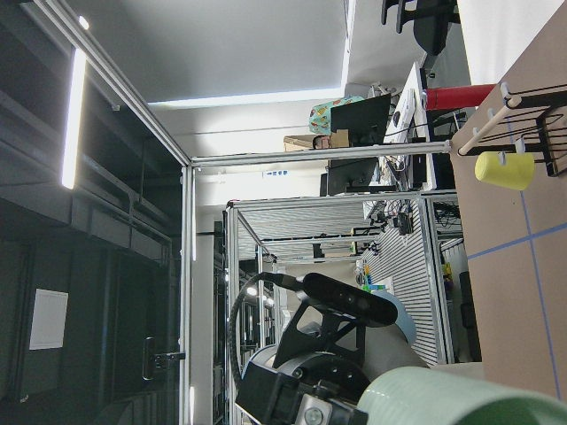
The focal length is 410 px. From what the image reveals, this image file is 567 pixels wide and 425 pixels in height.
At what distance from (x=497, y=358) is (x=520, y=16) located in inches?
37.00

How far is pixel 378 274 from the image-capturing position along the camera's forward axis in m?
3.239

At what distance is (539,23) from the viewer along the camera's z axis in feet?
3.305

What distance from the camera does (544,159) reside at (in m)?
0.817

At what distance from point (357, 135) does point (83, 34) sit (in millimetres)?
1685

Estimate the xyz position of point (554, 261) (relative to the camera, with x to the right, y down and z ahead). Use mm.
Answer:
(559, 105, 843)

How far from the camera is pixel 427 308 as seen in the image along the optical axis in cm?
192.4

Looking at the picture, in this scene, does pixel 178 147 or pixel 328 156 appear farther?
pixel 328 156

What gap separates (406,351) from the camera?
35.9cm

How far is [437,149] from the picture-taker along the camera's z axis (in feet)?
4.556

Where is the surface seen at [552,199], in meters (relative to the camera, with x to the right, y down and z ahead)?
(0.550, -0.023, 0.835)

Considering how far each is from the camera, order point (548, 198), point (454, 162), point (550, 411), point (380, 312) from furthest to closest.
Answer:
1. point (454, 162)
2. point (548, 198)
3. point (380, 312)
4. point (550, 411)

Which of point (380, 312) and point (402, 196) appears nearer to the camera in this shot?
point (380, 312)

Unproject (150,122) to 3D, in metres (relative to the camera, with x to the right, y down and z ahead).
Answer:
(-0.354, -0.235, 1.085)

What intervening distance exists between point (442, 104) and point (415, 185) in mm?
878

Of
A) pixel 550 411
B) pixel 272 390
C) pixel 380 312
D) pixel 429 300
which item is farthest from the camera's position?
pixel 429 300

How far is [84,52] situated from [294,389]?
0.816 meters

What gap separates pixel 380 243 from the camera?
3.064 metres

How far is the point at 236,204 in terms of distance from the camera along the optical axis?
6.932ft

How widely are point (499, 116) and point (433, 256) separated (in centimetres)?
132.0

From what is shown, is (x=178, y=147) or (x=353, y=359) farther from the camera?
(x=178, y=147)

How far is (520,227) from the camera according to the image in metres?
0.971

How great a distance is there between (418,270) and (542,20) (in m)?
1.297
